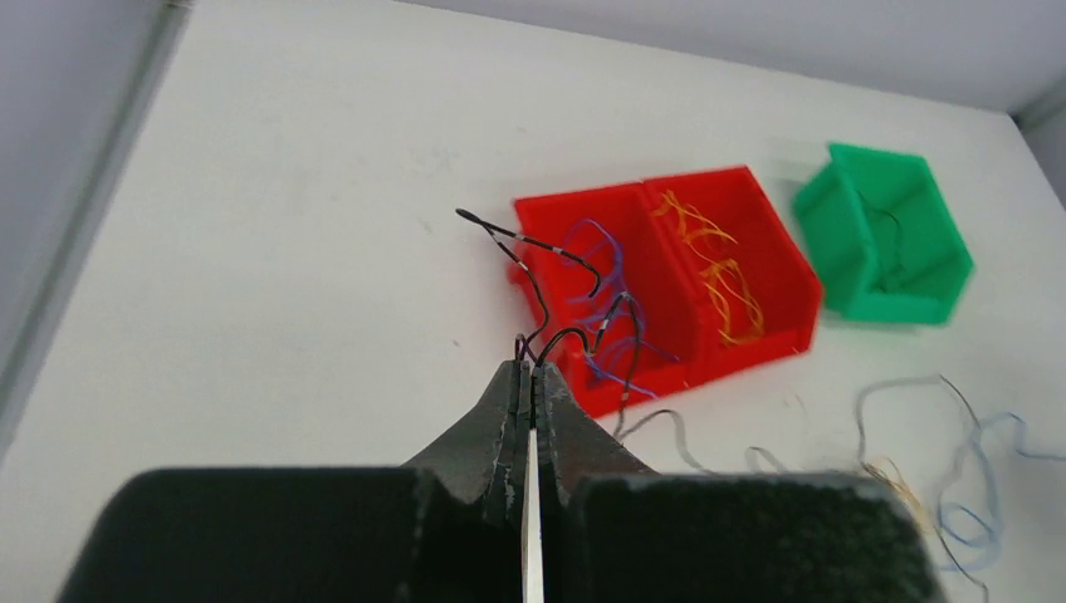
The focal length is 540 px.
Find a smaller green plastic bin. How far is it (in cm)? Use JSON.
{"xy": [868, 254], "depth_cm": 49.8}
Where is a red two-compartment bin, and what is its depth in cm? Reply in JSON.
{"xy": [742, 264], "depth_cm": 52.5}
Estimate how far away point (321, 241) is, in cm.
48.3
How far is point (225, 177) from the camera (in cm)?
49.6
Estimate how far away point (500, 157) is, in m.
0.567
